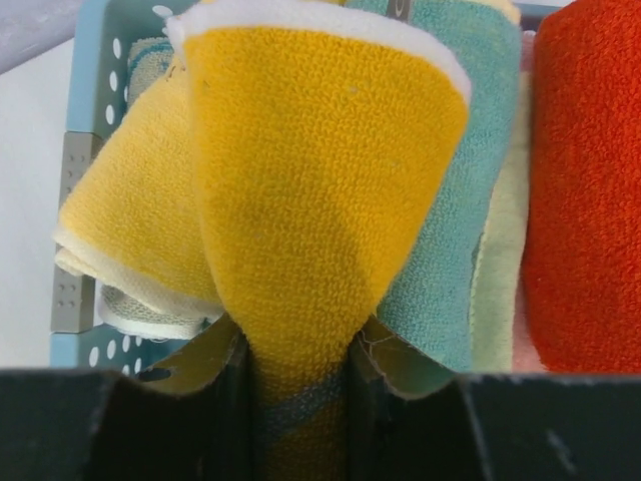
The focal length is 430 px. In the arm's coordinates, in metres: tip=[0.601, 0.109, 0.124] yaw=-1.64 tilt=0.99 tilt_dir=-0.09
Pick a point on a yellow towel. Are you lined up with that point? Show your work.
Yellow towel: pixel (312, 170)
Spot straight below the gripper: (299, 290)
Gap right in the picture: about 0.000 m
Gap up in the picture: about 0.024 m
Picture right, in the arm's axes = (cos(yaw), sin(yaw)) = (cos(-1.64), sin(-1.64)) = (-0.069, -0.998)
Picture up, in the arm's axes = (-sin(yaw), cos(yaw)) = (0.998, -0.069)
Move = gap right * picture right + gap up * picture up = 0.000 * (-0.069, -0.998) + 0.024 * (0.998, -0.069) = (0.024, -0.002) m
Goal = tip + move = (0.601, 0.109) + (0.024, -0.002) = (0.625, 0.107) m
Distance to move = sqrt(0.024^2 + (-0.002)^2) = 0.024 m
Lined up (within 0.02 m)? 0.024 >= 0.02, so no
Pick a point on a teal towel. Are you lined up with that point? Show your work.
Teal towel: pixel (458, 251)
Spot straight below the gripper: (299, 290)
Gap right in the picture: about 0.047 m
Gap up in the picture: about 0.012 m
Picture right, in the arm's axes = (cos(yaw), sin(yaw)) = (cos(-1.64), sin(-1.64)) = (-0.069, -0.998)
Picture up, in the arm's axes = (-sin(yaw), cos(yaw)) = (0.998, -0.069)
Move = gap right * picture right + gap up * picture up = 0.047 * (-0.069, -0.998) + 0.012 * (0.998, -0.069) = (0.009, -0.048) m
Goal = tip + move = (0.601, 0.109) + (0.009, -0.048) = (0.610, 0.061) m
Distance to move = sqrt(0.009^2 + (-0.048)^2) = 0.049 m
Lined up (within 0.02 m)? 0.049 >= 0.02, so no
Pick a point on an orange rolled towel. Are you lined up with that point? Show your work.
Orange rolled towel: pixel (628, 190)
Spot straight below the gripper: (299, 290)
Gap right in the picture: about 0.100 m
Gap up in the picture: about 0.031 m
Picture right, in the arm's axes = (cos(yaw), sin(yaw)) = (cos(-1.64), sin(-1.64)) = (-0.069, -0.998)
Picture up, in the arm's axes = (-sin(yaw), cos(yaw)) = (0.998, -0.069)
Move = gap right * picture right + gap up * picture up = 0.100 * (-0.069, -0.998) + 0.031 * (0.998, -0.069) = (0.024, -0.102) m
Goal = tip + move = (0.601, 0.109) + (0.024, -0.102) = (0.625, 0.007) m
Distance to move = sqrt(0.024^2 + (-0.102)^2) = 0.105 m
Lined up (within 0.02 m)? 0.105 >= 0.02, so no
